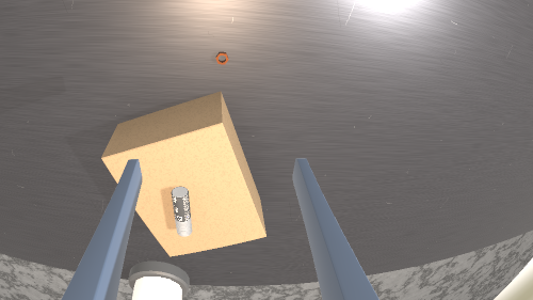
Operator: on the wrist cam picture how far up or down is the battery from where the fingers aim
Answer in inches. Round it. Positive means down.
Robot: 5
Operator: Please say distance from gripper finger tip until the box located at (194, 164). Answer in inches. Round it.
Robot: 5
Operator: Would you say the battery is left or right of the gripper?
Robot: left
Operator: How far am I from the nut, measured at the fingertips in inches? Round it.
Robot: 6
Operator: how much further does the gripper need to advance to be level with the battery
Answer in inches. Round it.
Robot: 3
